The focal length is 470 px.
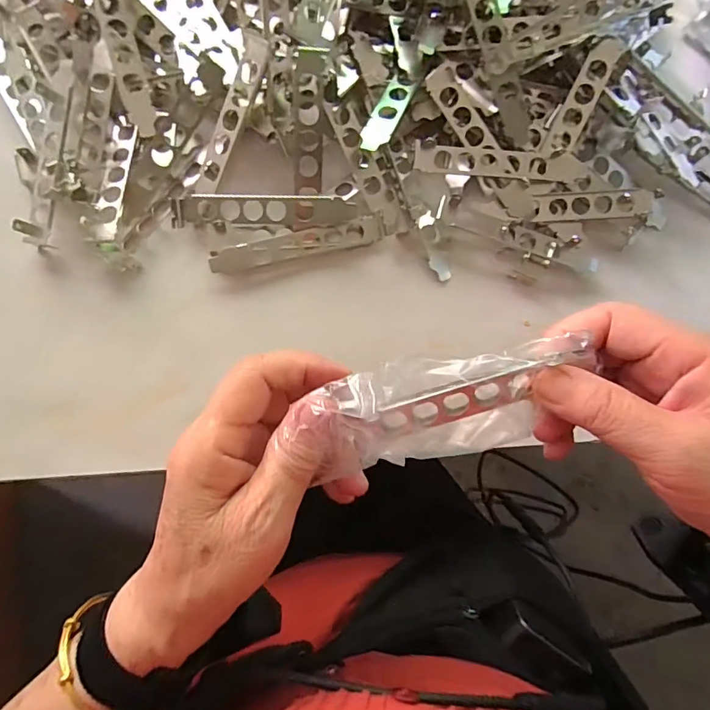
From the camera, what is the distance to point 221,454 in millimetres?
208

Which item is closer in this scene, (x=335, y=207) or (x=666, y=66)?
(x=335, y=207)

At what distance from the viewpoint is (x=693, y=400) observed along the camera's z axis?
8.00 inches

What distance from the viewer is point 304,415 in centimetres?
21.0

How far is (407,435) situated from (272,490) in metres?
0.068

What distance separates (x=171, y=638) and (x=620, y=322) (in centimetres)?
25.2

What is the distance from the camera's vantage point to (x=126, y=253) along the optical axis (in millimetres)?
320

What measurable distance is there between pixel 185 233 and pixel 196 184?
34 millimetres

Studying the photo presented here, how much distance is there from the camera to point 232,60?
30.4cm

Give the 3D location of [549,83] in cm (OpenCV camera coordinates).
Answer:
(14.3, -19.9, 34.9)

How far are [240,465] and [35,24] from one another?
34.1cm

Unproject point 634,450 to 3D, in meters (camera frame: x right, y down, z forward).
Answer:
(0.119, 0.041, 0.201)

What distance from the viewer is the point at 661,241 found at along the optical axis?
35.1 cm

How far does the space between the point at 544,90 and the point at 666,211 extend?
0.129 m

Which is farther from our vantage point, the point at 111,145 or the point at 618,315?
the point at 111,145

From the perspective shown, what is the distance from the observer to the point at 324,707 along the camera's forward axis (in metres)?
0.206

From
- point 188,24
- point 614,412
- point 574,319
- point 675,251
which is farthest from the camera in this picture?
point 675,251

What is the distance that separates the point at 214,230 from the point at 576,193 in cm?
25.2

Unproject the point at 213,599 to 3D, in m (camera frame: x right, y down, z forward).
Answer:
(-0.062, 0.108, 0.208)

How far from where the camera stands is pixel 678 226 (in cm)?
35.4

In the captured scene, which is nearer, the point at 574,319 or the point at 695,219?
the point at 574,319

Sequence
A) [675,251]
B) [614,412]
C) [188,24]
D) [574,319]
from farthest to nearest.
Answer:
[675,251], [188,24], [574,319], [614,412]

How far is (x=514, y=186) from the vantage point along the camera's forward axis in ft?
1.077
